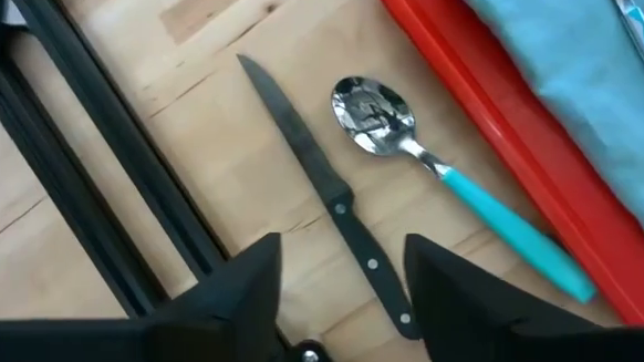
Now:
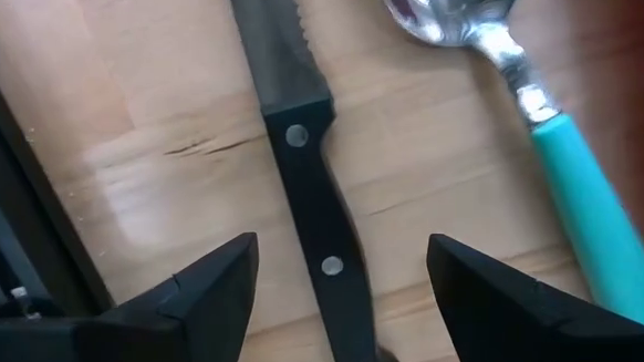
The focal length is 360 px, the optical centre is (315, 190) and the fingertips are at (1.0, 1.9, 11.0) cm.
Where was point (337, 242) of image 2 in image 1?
[372, 252]
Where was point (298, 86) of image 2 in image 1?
[334, 186]
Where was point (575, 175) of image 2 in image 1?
[468, 192]
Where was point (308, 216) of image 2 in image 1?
[355, 243]
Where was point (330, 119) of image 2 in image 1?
[352, 197]
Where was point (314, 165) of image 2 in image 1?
[352, 219]
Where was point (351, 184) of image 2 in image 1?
[371, 225]
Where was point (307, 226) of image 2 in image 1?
[356, 249]
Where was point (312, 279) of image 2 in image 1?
[366, 276]
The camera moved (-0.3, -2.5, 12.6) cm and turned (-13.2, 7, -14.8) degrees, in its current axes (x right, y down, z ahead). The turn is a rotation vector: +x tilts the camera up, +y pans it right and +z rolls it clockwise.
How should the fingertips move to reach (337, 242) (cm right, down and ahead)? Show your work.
Match in image 1: (372, 252)
Lens distortion: small
Without the rotation = (372, 252) rotated by (13.2, -7, 14.8) degrees = (321, 176)
Shift in y = 176 - 242 = -66 px
Pixels from centre = 176 - 190 = -14 px
Depth = (focal length * move down - pixels from centre * move ahead) / shift = (360 * (-2.5) - (-14) * 12.6) / (-66) = (-900 - (-176.4)) / (-66) = -723.6 / (-66) = 11.0 cm
Right of the camera = (x - centre x) * depth / focal length = (337 - 315) * 11.0 / 360 = 0.7 cm
Down from the camera = (y - centre y) * depth / focal length = (242 - 190) * 11.0 / 360 = 1.6 cm
From the fingertips = (right, down, depth) - fingertips = (0.7, 1.6, 11.0) - (1.0, 1.9, 11.0) = (-0.3, -0.3, 0.0) cm
Is that point where the fingertips would close? yes
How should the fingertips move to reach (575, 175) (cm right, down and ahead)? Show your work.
Match in image 1: (468, 192)
Lens distortion: small
Without the rotation = (468, 192) rotated by (13.2, -7, 14.8) degrees = (425, 143)
Shift in x = 425 - 575 = -150 px
Pixels from centre = 425 - 315 = 110 px
Depth = (focal length * move right - pixels from centre * move ahead) / shift = (360 * (-0.3) - 110 * 12.6) / (-150) = (-108 - 1386) / (-150) = -1494 / (-150) = 10.0 cm
Right of the camera = (x - centre x) * depth / focal length = (575 - 315) * 10.0 / 360 = 7.2 cm
Down from the camera = (y - centre y) * depth / focal length = (175 - 190) * 10.0 / 360 = -0.4 cm
From the fingertips = (right, down, depth) - fingertips = (7.2, -0.4, 10.0) - (1.0, 1.9, 11.0) = (6.2, -2.3, -1.0) cm
Is that point where the fingertips would close? no
